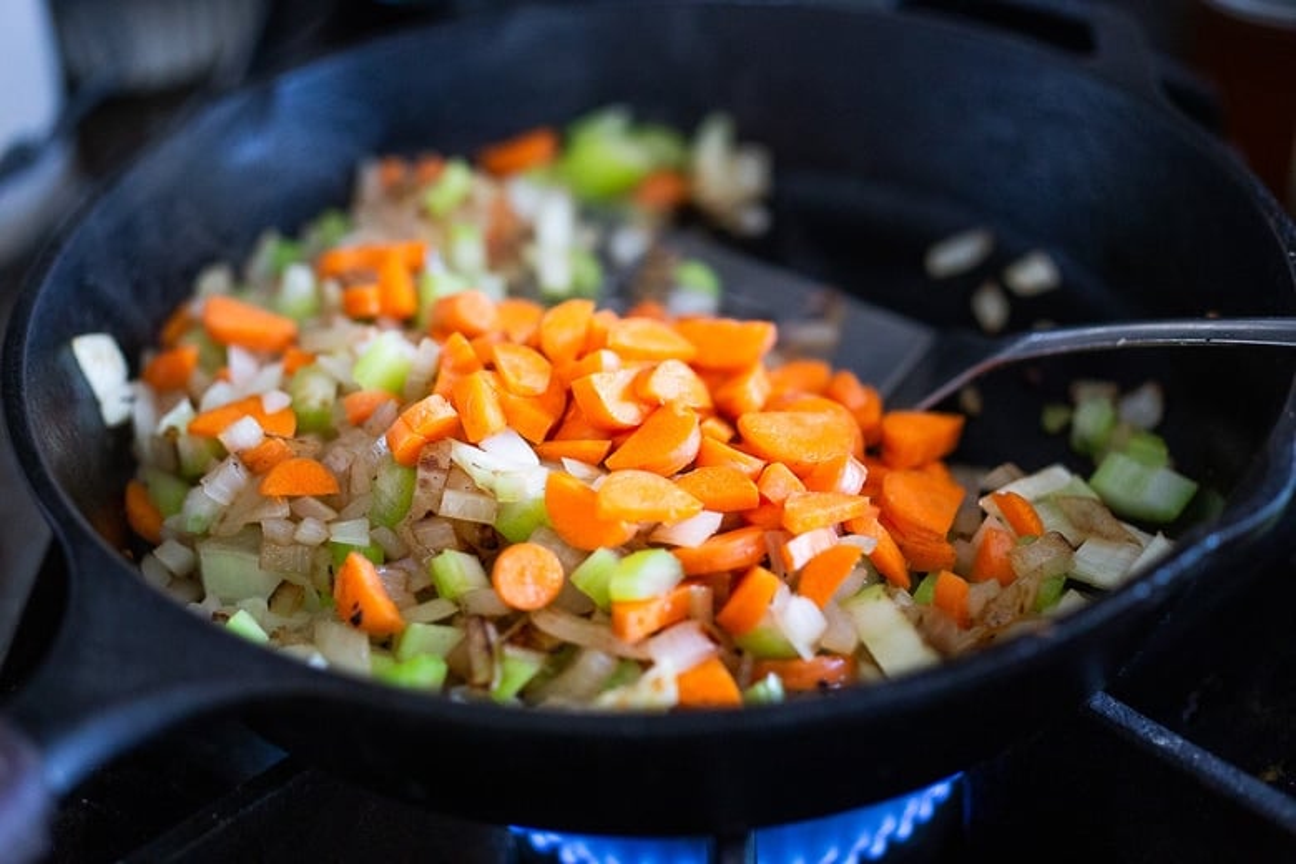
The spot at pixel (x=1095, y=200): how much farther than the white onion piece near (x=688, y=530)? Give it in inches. approximately 4.9 inches
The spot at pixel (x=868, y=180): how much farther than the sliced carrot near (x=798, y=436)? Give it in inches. approximately 5.7 inches
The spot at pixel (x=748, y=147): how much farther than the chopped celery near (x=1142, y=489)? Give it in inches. approximately 5.5 inches
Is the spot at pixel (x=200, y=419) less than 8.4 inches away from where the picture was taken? no
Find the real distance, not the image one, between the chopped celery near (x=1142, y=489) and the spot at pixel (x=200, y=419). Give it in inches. approximately 8.7 inches
